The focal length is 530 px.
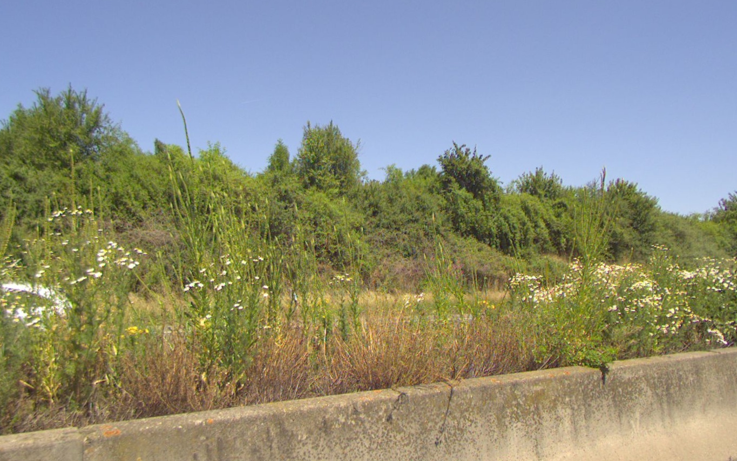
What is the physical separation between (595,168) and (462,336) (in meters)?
1.52

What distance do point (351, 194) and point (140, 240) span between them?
15.4 m

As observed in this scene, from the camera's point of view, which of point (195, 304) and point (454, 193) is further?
point (454, 193)

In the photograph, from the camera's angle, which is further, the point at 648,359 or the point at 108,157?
the point at 108,157

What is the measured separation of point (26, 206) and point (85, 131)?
91.2 ft

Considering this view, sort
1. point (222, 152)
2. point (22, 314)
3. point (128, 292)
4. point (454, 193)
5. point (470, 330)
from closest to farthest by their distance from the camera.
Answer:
point (22, 314), point (470, 330), point (128, 292), point (222, 152), point (454, 193)

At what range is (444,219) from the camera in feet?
123

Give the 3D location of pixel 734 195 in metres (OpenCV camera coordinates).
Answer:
(42.41, -3.81, 66.22)

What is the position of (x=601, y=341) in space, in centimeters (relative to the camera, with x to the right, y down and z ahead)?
(178, 83, 422)

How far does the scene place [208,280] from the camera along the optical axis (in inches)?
106

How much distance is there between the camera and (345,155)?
119 feet

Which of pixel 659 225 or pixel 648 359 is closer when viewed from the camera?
pixel 648 359

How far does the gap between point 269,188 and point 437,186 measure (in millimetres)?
14554

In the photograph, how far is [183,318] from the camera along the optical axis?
118 inches

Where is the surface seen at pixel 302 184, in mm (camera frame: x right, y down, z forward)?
(-4301, -2847, 34017)

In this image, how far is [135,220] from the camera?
24654 millimetres

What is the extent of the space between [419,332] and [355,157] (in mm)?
36527

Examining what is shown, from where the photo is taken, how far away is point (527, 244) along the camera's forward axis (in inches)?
1640

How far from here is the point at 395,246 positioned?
32.1 meters

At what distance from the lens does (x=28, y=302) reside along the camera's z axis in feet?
8.08

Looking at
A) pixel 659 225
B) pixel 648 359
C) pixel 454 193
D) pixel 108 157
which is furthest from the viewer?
pixel 659 225

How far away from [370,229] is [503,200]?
40.6 feet

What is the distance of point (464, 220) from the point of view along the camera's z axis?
37.8m
